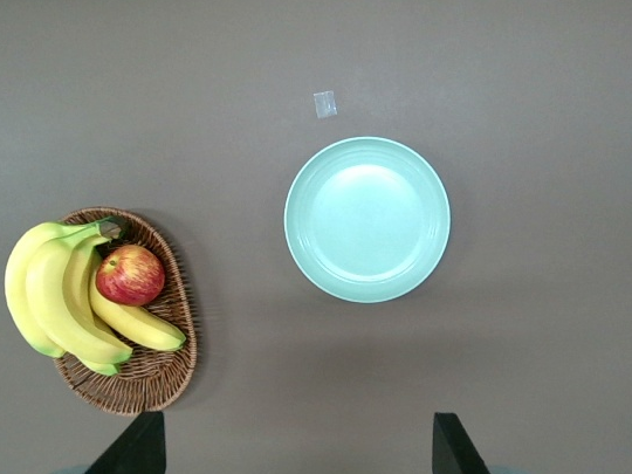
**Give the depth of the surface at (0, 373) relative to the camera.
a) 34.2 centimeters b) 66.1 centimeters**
b)

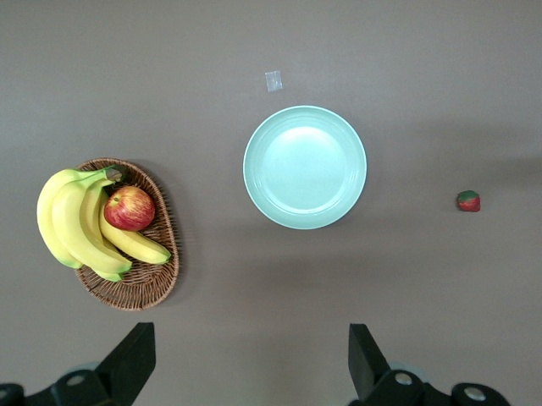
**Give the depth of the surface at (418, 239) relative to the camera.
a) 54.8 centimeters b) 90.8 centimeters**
a)

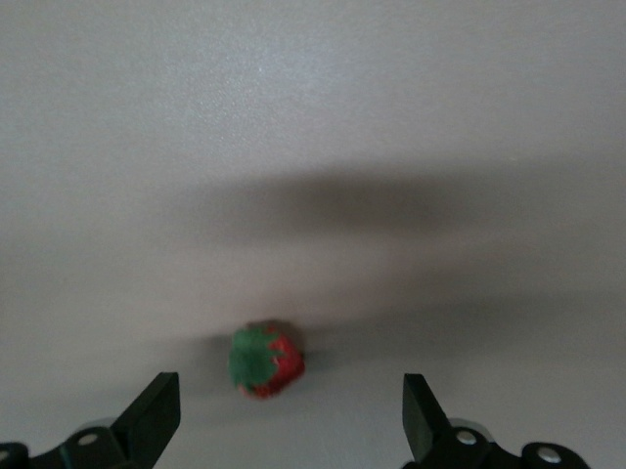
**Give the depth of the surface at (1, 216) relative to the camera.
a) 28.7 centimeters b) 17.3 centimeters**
b)

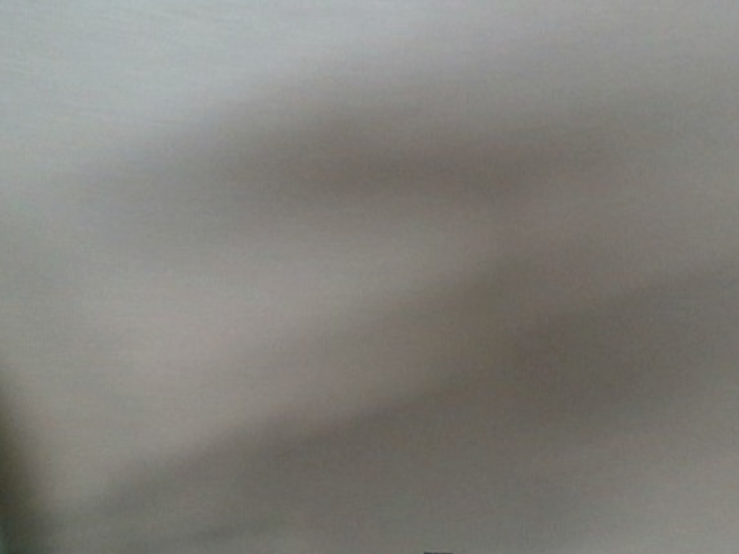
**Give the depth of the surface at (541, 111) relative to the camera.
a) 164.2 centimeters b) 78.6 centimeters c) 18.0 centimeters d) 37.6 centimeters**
c)

